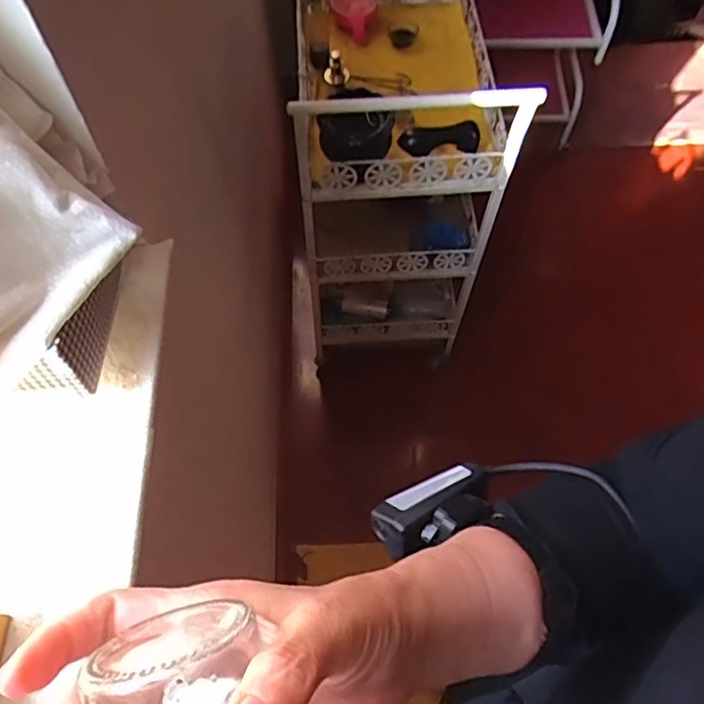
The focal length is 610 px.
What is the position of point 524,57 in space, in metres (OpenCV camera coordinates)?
(0.411, -0.705, 1.446)

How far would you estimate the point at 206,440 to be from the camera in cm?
147.0

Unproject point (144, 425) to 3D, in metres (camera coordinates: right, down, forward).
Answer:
(-0.155, 0.055, 0.455)

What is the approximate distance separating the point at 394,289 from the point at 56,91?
3.335ft

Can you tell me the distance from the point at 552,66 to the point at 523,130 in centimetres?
82.9

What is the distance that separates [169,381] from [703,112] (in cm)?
172.0

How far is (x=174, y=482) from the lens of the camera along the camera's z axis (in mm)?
1442

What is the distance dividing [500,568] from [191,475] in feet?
4.13

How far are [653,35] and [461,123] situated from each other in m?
1.24

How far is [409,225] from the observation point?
1148mm

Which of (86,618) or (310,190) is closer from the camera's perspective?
(86,618)

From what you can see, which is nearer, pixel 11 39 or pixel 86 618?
pixel 86 618

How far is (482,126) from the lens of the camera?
3.137 feet

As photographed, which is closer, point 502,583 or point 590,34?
point 502,583

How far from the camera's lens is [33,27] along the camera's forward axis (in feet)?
1.13

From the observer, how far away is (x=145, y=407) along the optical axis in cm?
46.1

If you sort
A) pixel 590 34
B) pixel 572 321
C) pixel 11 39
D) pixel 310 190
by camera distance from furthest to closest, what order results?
1. pixel 572 321
2. pixel 590 34
3. pixel 310 190
4. pixel 11 39

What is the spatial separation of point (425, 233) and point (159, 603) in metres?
1.00

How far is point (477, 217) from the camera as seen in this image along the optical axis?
1.08 metres

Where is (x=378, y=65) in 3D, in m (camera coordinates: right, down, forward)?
(0.046, -0.514, 1.077)

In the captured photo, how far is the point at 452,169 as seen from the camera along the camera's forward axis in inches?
36.41

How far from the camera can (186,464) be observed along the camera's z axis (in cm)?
145.6

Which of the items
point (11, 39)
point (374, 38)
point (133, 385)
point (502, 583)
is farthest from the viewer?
point (374, 38)
